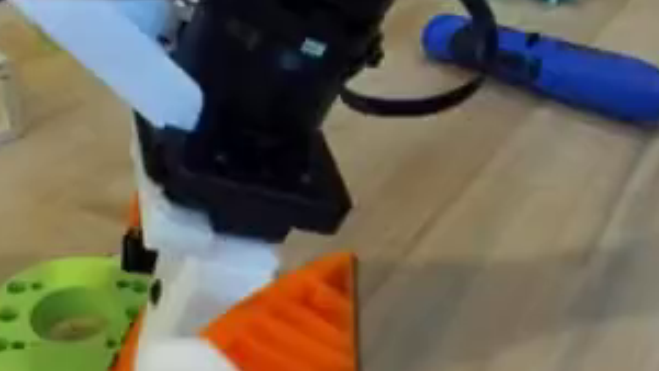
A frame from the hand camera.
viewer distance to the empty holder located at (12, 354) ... 0.349 m
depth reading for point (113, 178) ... 0.501 m
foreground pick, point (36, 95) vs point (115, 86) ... Point (115, 86)
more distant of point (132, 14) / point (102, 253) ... Point (102, 253)
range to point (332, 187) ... 0.275 m
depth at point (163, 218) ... 0.264 m
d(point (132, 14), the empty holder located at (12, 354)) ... 0.178 m
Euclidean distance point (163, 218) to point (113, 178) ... 0.250 m
